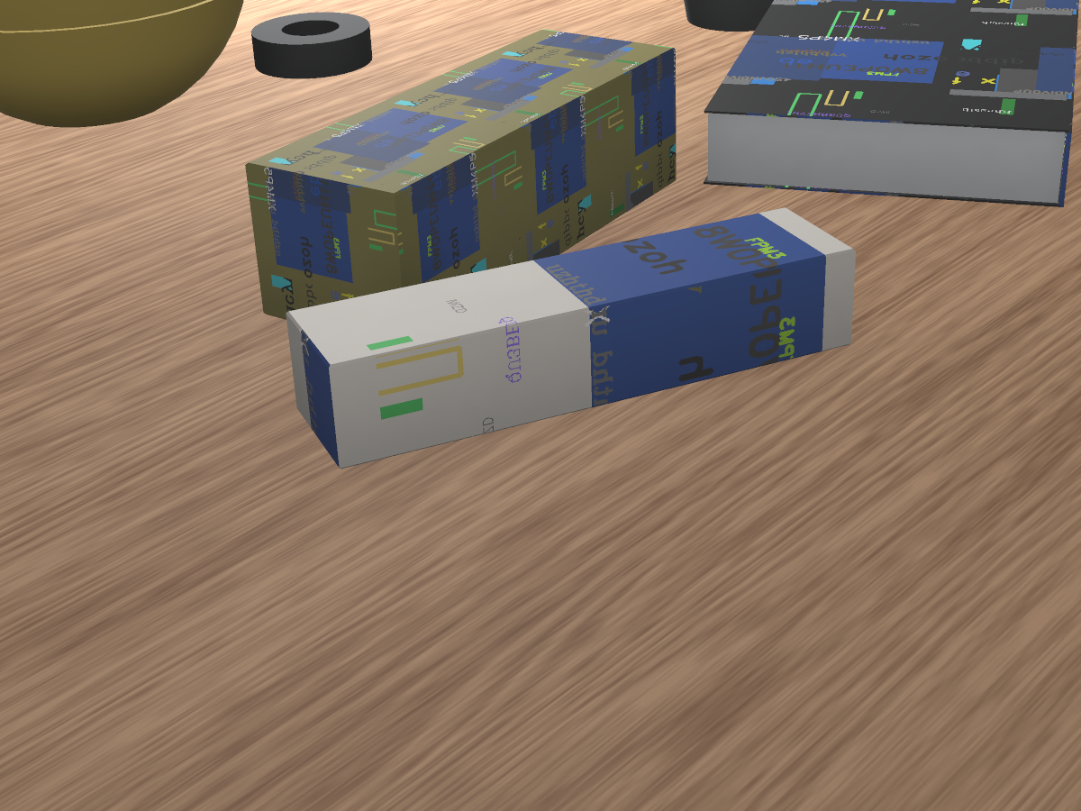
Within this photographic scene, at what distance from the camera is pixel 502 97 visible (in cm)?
69.2

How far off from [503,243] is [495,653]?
241 millimetres

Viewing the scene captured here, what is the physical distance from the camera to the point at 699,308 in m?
0.586

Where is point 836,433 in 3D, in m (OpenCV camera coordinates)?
(0.097, 0.009, 0.563)

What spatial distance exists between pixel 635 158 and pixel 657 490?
0.242m

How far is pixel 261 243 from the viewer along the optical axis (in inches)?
25.49

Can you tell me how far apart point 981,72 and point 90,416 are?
435mm

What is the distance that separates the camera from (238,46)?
3.271 feet

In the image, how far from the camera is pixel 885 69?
0.797 metres

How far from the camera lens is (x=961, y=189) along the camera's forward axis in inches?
29.16

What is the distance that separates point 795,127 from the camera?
0.749 meters

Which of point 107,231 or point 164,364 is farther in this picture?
point 107,231

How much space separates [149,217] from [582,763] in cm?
42.0

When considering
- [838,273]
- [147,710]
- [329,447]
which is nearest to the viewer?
[147,710]

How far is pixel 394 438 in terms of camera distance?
557 millimetres

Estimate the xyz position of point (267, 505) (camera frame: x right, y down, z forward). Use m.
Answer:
(-0.085, 0.031, 0.537)

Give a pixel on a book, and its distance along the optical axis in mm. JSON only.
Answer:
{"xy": [902, 100], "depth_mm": 757}

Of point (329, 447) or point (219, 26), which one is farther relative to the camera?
point (219, 26)
